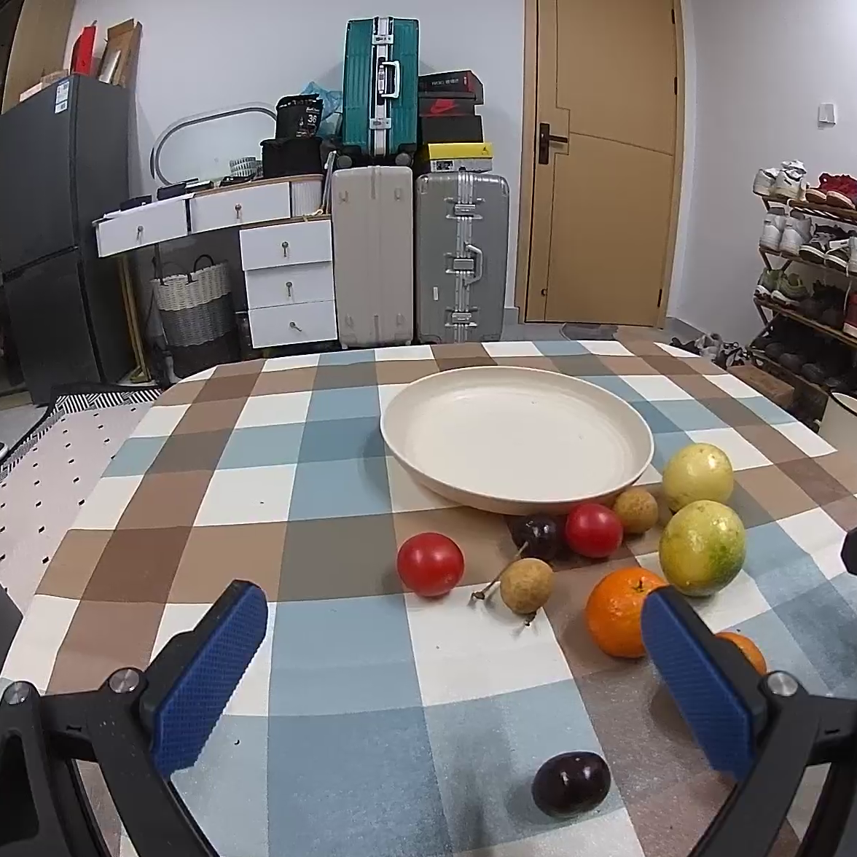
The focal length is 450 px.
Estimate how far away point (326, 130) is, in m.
1.498
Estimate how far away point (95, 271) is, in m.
1.452
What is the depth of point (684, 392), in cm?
46.2
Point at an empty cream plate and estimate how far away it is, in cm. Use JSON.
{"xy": [517, 438], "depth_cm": 35.1}
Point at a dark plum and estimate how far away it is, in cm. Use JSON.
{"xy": [571, 784], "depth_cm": 11.7}
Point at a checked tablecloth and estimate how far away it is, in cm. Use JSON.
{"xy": [349, 678], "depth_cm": 17.8}
